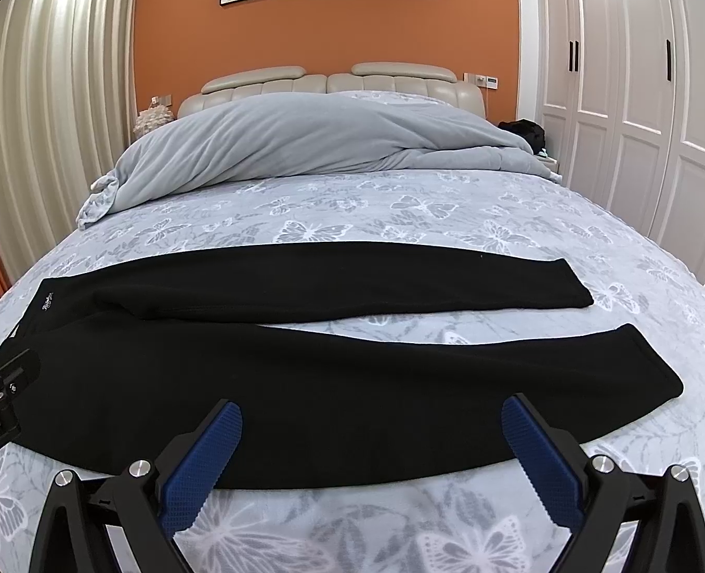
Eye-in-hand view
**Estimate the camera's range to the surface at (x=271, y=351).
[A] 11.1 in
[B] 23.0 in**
[A]

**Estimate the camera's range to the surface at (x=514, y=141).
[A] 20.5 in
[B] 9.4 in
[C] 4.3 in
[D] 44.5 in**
[D]

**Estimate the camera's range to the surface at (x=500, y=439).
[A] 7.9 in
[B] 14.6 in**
[A]

